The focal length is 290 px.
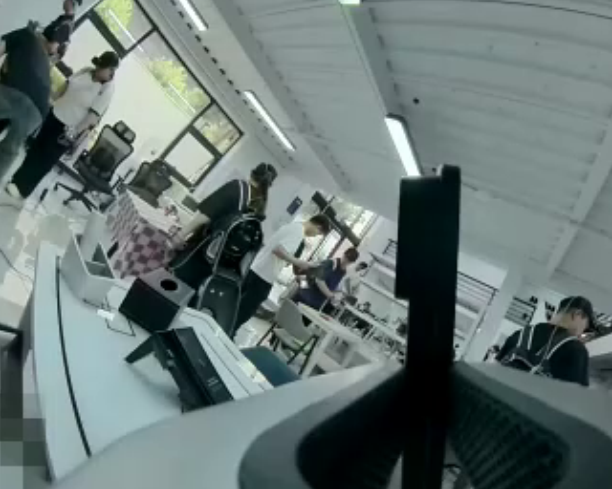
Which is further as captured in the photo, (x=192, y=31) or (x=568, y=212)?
(x=192, y=31)

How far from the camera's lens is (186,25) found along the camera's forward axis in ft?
13.53

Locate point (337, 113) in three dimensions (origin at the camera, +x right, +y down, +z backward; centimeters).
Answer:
(33.2, -170.4, -360.2)

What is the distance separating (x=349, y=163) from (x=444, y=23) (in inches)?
128.13

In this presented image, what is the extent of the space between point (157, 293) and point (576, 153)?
257.8 centimetres

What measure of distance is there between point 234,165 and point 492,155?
15.831 feet

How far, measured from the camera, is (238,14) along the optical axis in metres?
3.06

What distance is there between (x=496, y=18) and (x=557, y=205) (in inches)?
75.76

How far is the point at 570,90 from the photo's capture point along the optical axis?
1137mm

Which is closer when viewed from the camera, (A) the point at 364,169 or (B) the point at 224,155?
(A) the point at 364,169

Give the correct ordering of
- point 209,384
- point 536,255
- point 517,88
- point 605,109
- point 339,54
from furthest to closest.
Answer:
1. point 536,255
2. point 339,54
3. point 517,88
4. point 605,109
5. point 209,384

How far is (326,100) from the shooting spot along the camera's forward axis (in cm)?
350.8

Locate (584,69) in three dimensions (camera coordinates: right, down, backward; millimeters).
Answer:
(1530, -1057, -964)

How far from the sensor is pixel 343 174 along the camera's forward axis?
5.29m

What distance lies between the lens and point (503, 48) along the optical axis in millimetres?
1297

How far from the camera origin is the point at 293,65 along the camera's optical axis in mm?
3320

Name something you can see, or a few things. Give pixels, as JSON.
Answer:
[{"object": "thin dark bar", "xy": [429, 298]}]

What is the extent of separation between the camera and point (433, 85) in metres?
2.04
